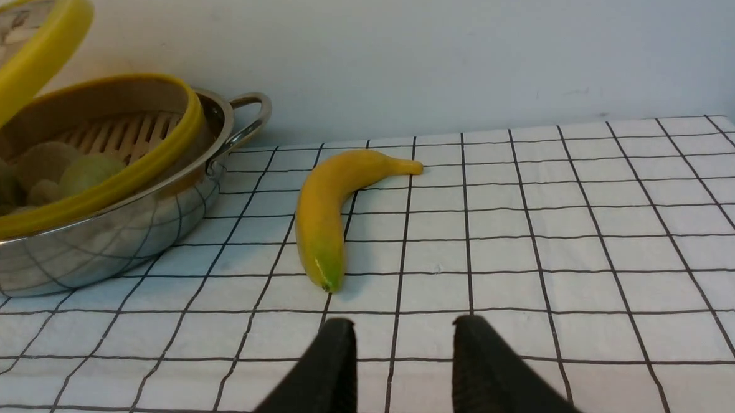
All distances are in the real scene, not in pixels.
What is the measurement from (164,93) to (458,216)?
30.6 centimetres

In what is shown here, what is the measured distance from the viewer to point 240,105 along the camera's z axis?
0.53 meters

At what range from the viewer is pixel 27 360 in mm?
381

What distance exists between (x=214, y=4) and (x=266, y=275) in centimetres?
26.9

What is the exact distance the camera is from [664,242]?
15.71 inches

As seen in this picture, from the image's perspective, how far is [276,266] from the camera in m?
0.43

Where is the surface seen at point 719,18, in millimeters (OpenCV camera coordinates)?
(313, -167, 497)

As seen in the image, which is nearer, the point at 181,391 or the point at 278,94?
the point at 181,391

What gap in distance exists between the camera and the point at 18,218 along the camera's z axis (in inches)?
15.18

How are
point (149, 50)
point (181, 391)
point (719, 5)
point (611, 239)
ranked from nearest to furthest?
point (181, 391)
point (611, 239)
point (719, 5)
point (149, 50)

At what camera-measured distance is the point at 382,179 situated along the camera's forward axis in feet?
1.71

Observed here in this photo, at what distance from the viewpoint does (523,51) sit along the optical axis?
53.2cm

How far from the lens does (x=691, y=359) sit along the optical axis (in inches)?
12.31

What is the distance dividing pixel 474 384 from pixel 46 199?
0.43 meters

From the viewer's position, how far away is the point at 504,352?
9.6 cm

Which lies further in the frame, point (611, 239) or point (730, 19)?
point (730, 19)

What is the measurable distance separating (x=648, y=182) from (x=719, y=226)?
0.239ft

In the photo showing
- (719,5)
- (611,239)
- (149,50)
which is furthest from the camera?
(149,50)

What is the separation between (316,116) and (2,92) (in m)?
0.31

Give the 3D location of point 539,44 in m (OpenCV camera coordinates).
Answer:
(0.161, -0.152, 0.527)

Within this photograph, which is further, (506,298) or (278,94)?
(278,94)

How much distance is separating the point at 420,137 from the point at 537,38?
0.482 ft

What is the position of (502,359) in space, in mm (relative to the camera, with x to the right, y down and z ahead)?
(23, 26, 94)
